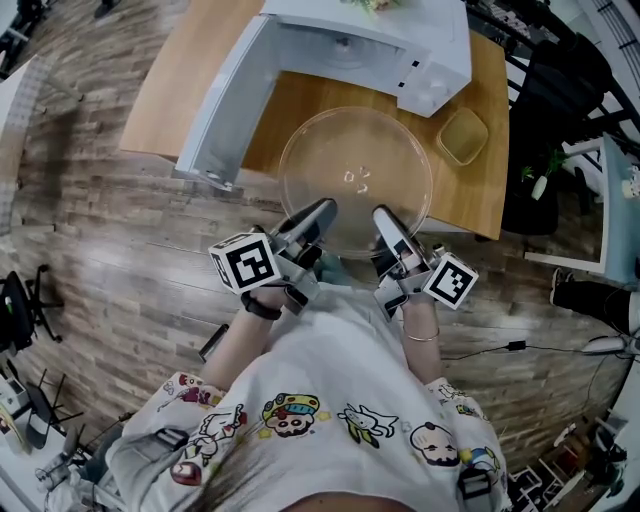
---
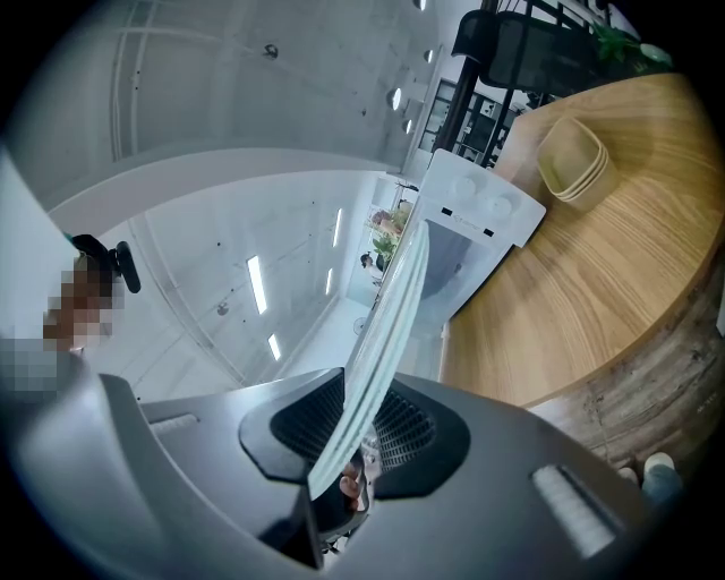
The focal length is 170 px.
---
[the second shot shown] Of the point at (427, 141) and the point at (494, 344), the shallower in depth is the point at (494, 344).
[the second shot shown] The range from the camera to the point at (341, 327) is 18.6 feet.
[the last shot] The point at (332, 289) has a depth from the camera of 21.0 feet.
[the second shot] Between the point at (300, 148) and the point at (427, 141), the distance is 17.0 feet.
